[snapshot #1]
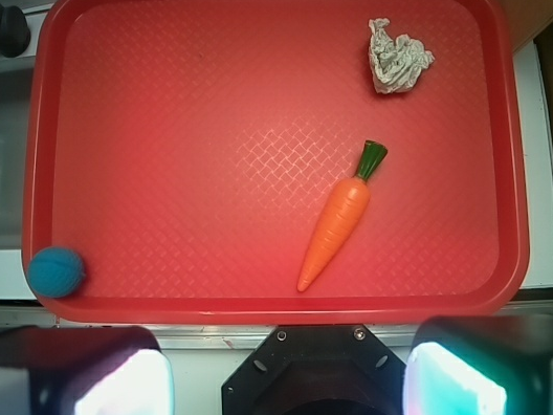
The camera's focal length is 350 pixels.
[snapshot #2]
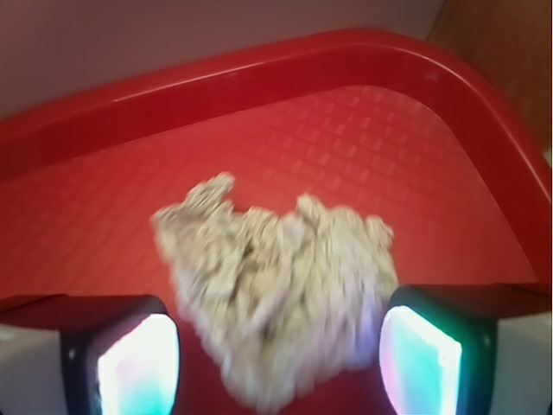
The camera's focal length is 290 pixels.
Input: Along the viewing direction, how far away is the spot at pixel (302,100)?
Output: About 4.9in from the camera.
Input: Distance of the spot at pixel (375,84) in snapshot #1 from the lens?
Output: It's 11.5in away.
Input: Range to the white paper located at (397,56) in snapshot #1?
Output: That's 11.4in.
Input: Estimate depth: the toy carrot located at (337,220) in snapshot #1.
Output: Roughly 10.9in.
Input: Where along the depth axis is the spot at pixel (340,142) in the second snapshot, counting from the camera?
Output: About 4.6in from the camera.
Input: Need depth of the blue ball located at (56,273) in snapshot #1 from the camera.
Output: Around 10.2in.
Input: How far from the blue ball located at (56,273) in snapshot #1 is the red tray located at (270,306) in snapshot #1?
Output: It's about 6.6in.
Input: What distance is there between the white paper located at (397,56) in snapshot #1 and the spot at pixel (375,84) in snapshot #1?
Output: It's about 1.1in.
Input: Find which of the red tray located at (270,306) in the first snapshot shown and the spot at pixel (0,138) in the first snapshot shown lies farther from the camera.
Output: The spot at pixel (0,138) in the first snapshot shown is deeper.
